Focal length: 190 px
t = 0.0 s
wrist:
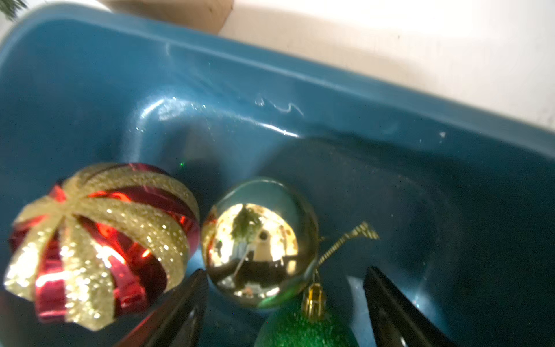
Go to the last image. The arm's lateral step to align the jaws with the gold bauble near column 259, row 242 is 0.010 m to the left.
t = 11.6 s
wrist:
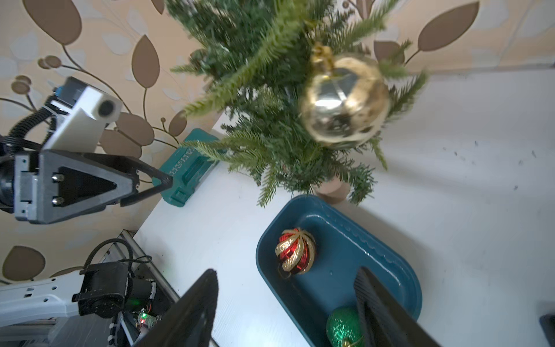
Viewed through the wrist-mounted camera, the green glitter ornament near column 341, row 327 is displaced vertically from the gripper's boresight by 0.230 m down.
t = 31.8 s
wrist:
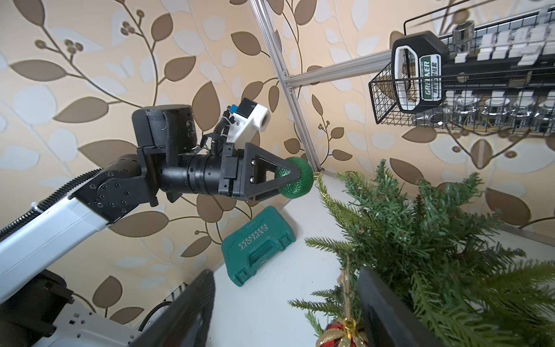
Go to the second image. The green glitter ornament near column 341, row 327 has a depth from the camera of 0.283 m.
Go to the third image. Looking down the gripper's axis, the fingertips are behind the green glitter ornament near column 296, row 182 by 0.166 m.
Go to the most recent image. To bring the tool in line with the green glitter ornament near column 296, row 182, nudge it right.
